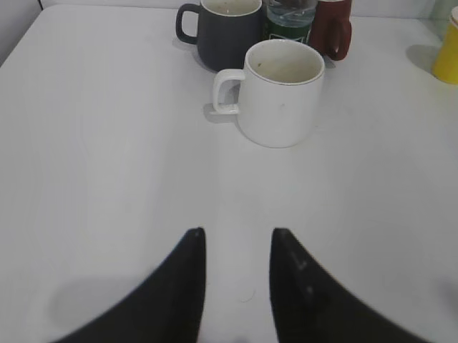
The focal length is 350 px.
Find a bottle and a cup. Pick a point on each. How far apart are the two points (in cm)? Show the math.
Bottle: at (290, 17), depth ≈ 41.8 cm
Cup: at (288, 114), depth ≈ 36.0 cm
Gap in the image plane ≈ 12.2 cm
Depth gap = 41.8 − 36.0 = 5.8 cm
Straight-line distance = √(gap in the image plane² + depth gap²) = √(12.2² + 5.8²) = 13.5 cm
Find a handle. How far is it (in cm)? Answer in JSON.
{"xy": [225, 75], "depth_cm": 36.5}
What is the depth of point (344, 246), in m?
0.316
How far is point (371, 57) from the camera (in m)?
0.525
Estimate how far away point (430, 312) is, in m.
0.281
